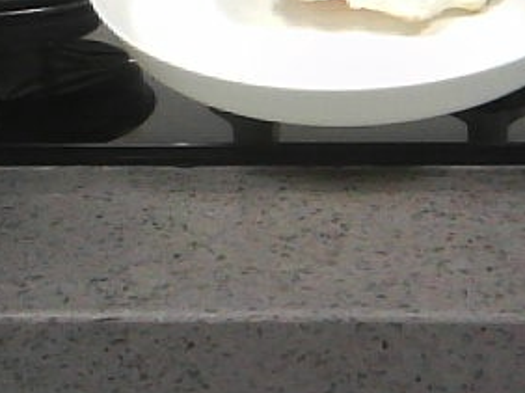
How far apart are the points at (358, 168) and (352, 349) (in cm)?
8.8
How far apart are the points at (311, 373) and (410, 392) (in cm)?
2.6
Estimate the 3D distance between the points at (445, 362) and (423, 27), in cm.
12.2
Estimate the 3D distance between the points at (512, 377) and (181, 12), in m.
0.172
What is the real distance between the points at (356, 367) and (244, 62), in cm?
11.1
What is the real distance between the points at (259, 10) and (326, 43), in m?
0.036
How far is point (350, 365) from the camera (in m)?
0.237
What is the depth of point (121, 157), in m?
0.312
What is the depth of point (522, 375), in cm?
23.7
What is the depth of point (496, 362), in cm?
23.5
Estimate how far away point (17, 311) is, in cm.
23.4
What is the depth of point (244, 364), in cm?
23.7
